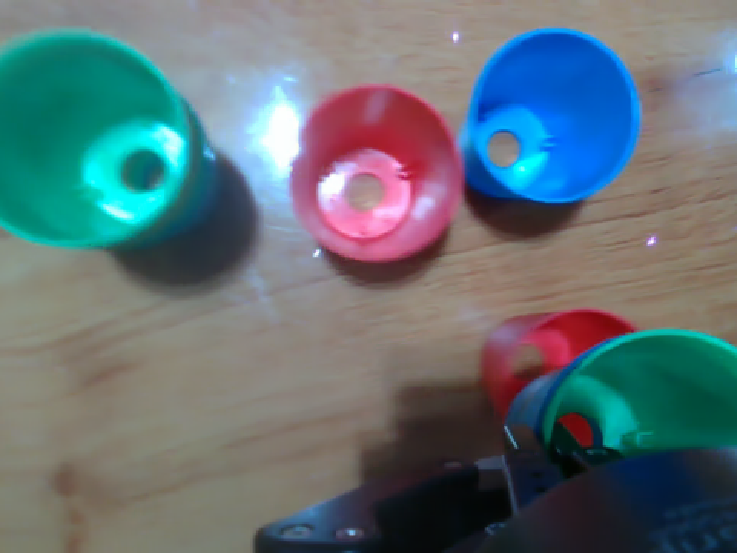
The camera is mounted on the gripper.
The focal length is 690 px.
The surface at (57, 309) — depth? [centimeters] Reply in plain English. It's 38.6cm away.
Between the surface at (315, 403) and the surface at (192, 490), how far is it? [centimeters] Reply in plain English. Around 8.2cm.
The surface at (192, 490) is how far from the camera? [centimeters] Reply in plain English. Around 39.2cm.
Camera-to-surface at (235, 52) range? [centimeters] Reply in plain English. Depth: 38.7cm.
